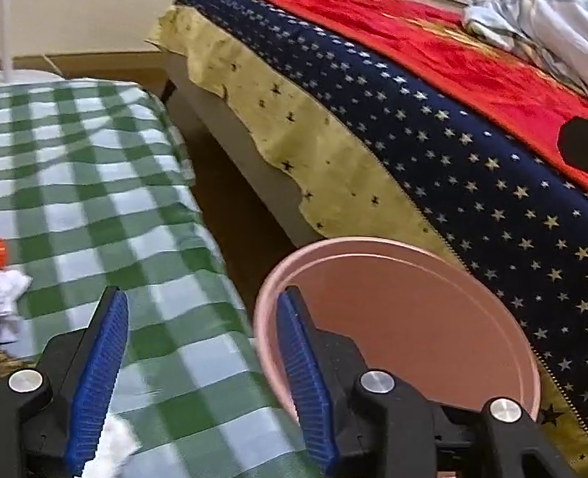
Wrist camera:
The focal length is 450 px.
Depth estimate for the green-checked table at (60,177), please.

Maybe 35.4 cm.

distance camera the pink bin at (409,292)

About 43.5 cm from the camera.

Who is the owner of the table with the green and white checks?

The photo cannot show this.

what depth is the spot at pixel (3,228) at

Estimated at 29.6 cm.

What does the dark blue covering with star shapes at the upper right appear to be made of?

Fabric

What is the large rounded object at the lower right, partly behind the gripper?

A pink bin

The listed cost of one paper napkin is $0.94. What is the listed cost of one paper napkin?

The listed cost of one paper napkin is $0.94.

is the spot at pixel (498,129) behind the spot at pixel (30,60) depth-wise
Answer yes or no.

no

